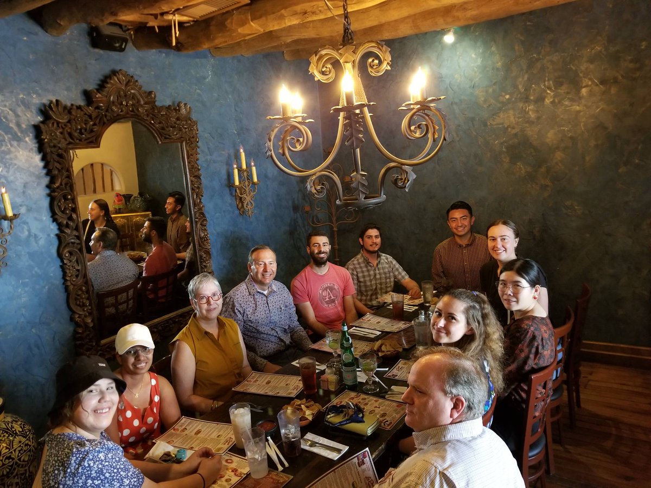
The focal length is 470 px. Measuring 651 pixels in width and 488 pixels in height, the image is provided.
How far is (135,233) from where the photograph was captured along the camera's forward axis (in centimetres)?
363

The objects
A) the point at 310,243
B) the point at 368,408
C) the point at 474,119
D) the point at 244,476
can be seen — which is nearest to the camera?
the point at 244,476

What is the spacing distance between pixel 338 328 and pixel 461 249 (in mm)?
1395

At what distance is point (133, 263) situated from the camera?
361 cm

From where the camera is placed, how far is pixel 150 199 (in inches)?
148

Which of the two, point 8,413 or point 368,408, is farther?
point 8,413

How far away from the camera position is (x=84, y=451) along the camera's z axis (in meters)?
1.63

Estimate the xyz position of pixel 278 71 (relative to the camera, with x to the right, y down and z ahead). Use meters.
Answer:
(-0.51, -1.88, 5.12)

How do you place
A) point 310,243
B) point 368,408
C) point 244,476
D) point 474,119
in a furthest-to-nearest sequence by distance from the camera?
point 474,119, point 310,243, point 368,408, point 244,476

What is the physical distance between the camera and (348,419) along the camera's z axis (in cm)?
204

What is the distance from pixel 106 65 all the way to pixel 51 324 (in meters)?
1.87

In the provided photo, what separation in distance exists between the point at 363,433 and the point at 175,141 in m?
2.91

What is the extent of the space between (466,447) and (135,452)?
61.7 inches

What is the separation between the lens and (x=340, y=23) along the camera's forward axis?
3812 mm

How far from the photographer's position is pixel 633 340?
171 inches

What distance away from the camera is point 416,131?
7.39ft

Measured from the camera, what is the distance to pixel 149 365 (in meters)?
2.36

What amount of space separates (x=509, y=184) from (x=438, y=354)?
3492 millimetres

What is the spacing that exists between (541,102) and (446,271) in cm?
181

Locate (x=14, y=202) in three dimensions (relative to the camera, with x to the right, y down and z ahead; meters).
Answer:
(-1.96, -0.26, 2.95)

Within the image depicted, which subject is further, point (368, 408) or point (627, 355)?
point (627, 355)

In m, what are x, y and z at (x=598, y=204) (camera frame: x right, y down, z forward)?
(2.50, -0.36, 4.30)

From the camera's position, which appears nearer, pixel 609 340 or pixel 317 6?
pixel 317 6
